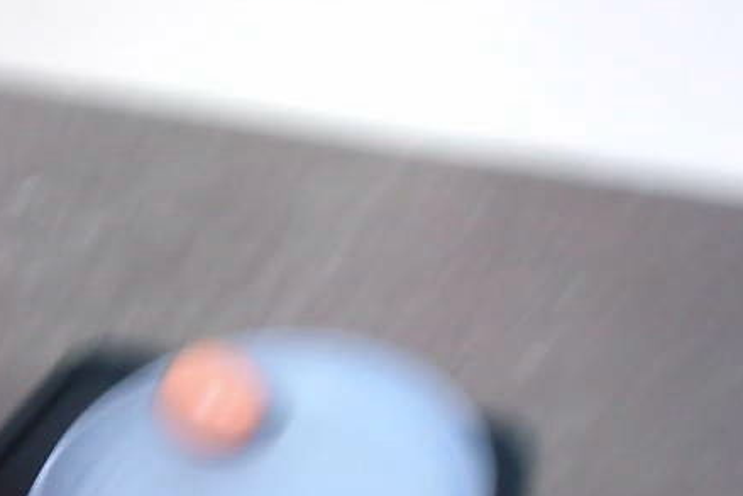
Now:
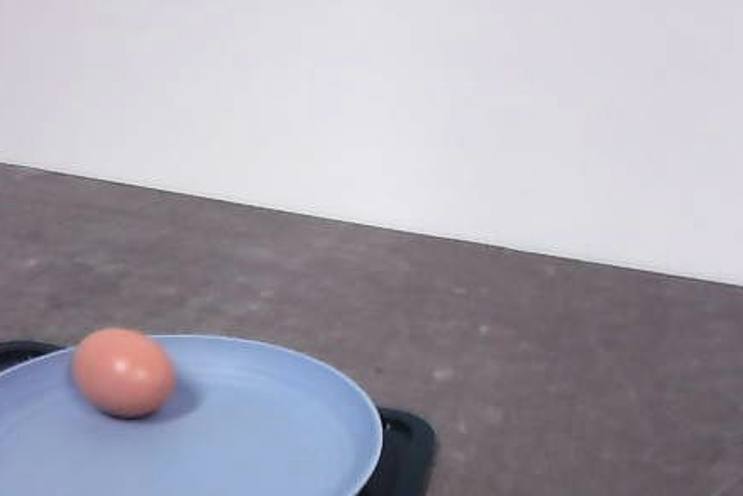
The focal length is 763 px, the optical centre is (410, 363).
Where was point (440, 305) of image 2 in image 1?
[525, 257]
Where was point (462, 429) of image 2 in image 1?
[559, 431]
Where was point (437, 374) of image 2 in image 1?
[530, 355]
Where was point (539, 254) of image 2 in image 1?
[627, 175]
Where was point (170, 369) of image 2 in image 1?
[262, 392]
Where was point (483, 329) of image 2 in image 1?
[572, 289]
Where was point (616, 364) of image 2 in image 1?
[718, 333]
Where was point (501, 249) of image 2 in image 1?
[586, 170]
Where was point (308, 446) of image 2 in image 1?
[406, 469]
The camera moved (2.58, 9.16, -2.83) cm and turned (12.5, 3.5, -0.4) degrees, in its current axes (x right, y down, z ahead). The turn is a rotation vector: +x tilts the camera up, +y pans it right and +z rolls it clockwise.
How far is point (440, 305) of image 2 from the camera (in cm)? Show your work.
In image 1: (525, 257)
Lens distortion: small
Corrected for the turn = (525, 257) rotated by (-12.5, -3.5, 0.4) degrees = (477, 425)
Parallax in y = 425 - 305 = 120 px
Pixels from centre = 425 - 363 = 62 px
Depth = (focal length * move down - pixels from centre * move ahead) / parallax = (763 * 9.16 - 62 * (-2.83)) / 120 = (6989.08 - (-175.46)) / 120 = 7164.54 / 120 = 59.7 cm
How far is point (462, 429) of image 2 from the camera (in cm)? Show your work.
In image 1: (559, 431)
Lens distortion: small
Corrected for the turn = (559, 431) rotated by (-12.5, -3.5, 0.4) degrees = (515, 604)
Parallax in y = 604 - 429 = 175 px
Pixels from centre = 604 - 363 = 241 px
Depth = (focal length * move down - pixels from centre * move ahead) / parallax = (763 * 9.16 - 241 * (-2.83)) / 175 = (6989.08 - (-682.03)) / 175 = 7671.11 / 175 = 43.8 cm
